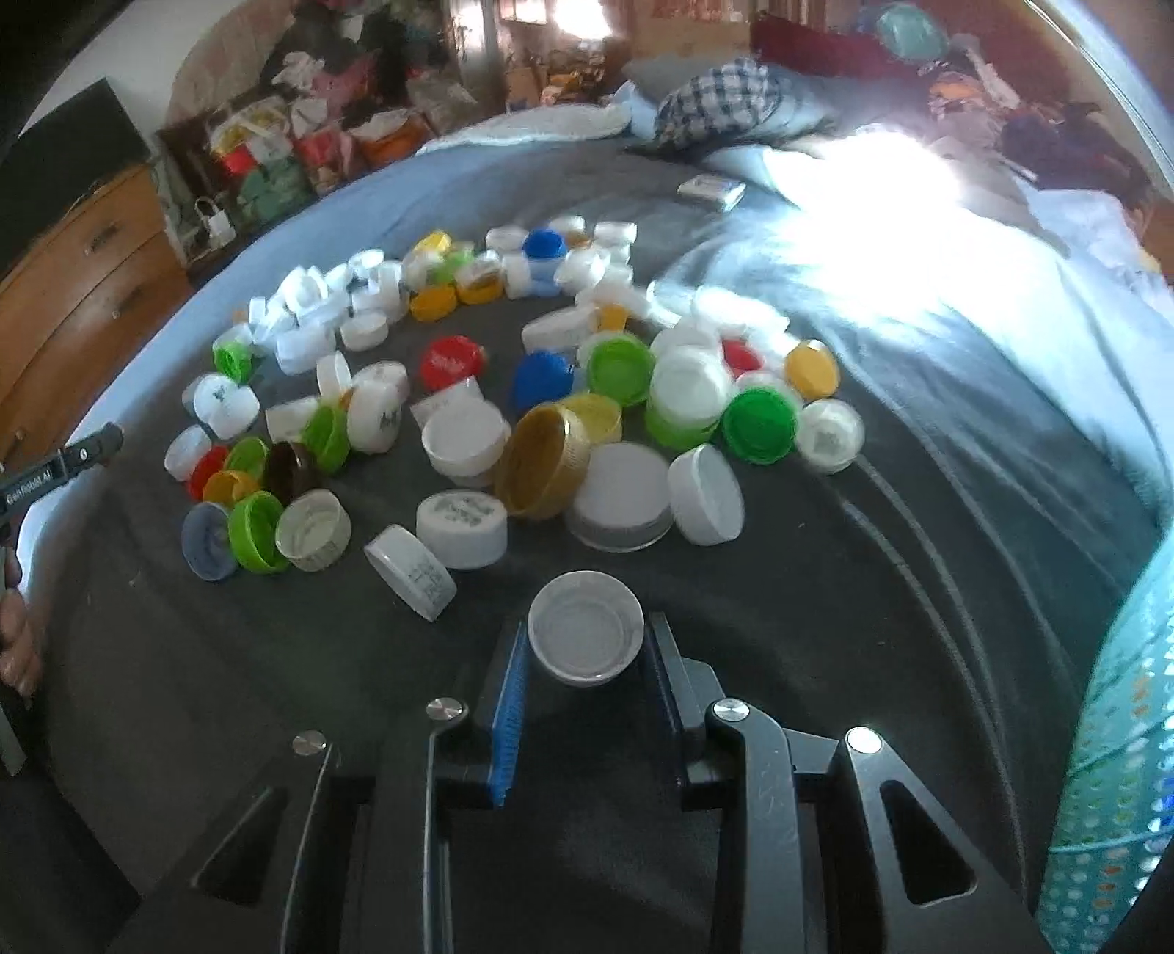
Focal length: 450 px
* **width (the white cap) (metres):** 0.030
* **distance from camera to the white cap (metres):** 0.110
